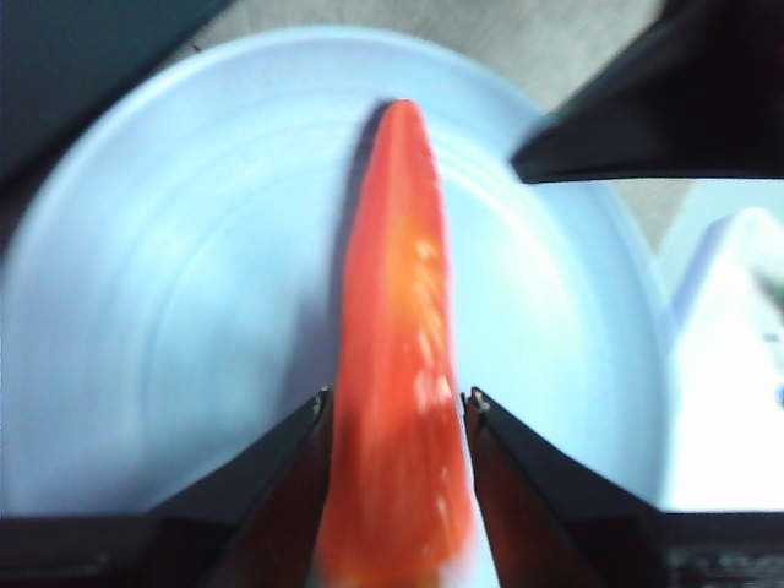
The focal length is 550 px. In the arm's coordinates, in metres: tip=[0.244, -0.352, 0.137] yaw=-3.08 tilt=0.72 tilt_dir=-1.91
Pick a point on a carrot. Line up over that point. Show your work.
Carrot: pixel (393, 404)
Where the gripper would land: (376, 433)
Offset right in the image ≈ 0.005 m
Offset up in the image ≈ 0.008 m
Image right, in the arm's axes = (cos(yaw), sin(yaw)) = (cos(-3.08), sin(-3.08)) = (-0.998, -0.062)
Image up, in the arm's axes = (-sin(yaw), cos(yaw)) = (0.062, -0.998)
Move = offset right · image right + offset up · image up = 0.005 · (-0.998, -0.062) + 0.008 · (0.062, -0.998) = (-0.004, -0.008) m
Target = tip + move = (0.244, -0.352) + (-0.004, -0.008) = (0.240, -0.360) m
Length of the move = √((-0.004)² + (-0.008)²) = 0.009 m
Already lined up (within 0.02 m)? 0.009 < 0.02, so yes
